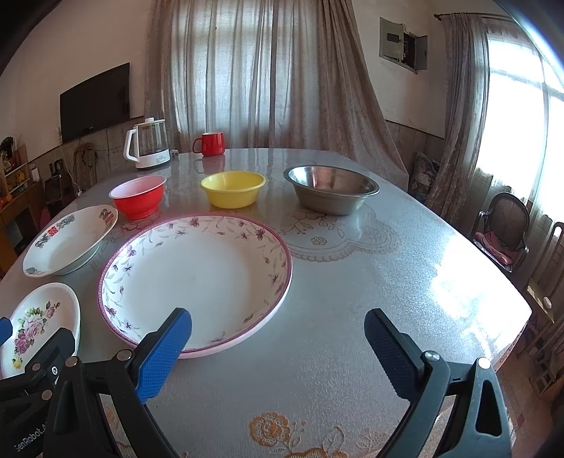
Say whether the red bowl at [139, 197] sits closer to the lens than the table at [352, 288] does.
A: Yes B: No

B

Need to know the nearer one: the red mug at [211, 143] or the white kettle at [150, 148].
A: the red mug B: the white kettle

B

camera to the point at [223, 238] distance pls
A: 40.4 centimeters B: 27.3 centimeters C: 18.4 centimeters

B

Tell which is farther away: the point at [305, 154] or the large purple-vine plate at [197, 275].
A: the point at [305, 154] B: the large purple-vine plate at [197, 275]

A

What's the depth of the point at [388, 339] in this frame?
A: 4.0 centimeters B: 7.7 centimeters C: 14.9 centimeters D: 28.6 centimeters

B

